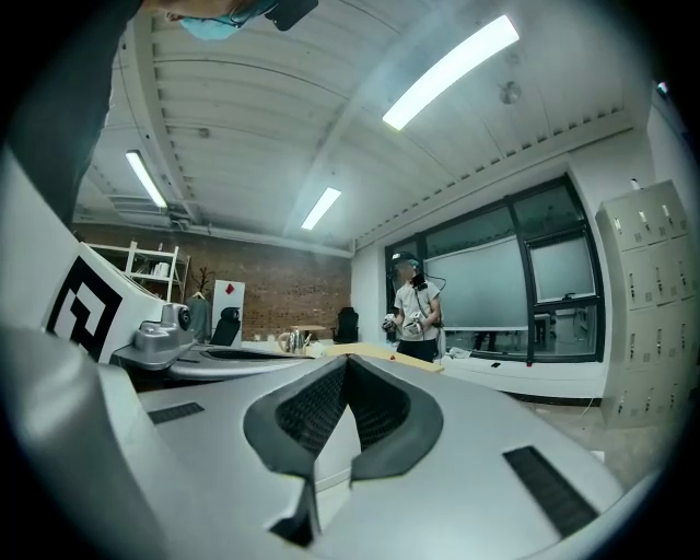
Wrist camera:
lens-to-surface at (461, 230) distance ... 235 centimetres
distance from the surface at (461, 240) to the surface at (461, 230) ... 17 centimetres
the surface at (461, 240) depth estimate ... 235 centimetres
closest between the surface at (405, 179) and the surface at (340, 352) ... The surface at (340, 352)
the surface at (340, 310) z distance from camera ... 412 centimetres
the surface at (445, 153) z distance from camera ... 153 centimetres
the surface at (208, 198) camera distance ... 218 centimetres
